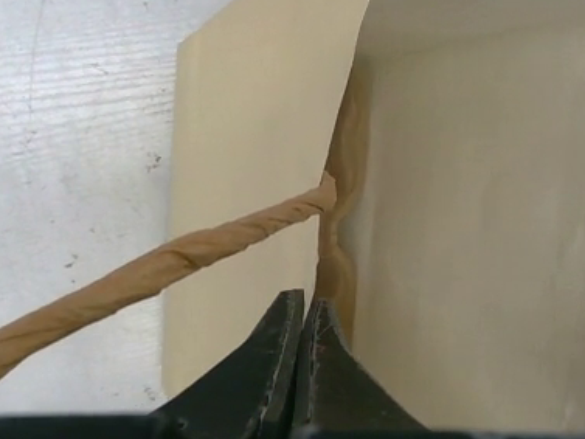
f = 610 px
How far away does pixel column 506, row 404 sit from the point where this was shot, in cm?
Close to 25.3 cm.

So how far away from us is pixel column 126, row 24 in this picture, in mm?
370 mm from the camera.

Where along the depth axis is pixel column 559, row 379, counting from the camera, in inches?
Depth: 9.0 in.

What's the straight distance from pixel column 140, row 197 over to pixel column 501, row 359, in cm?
About 23.6 cm, straight-line.

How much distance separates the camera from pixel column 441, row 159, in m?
Pixel column 441, row 159 sits about 0.298 m away.

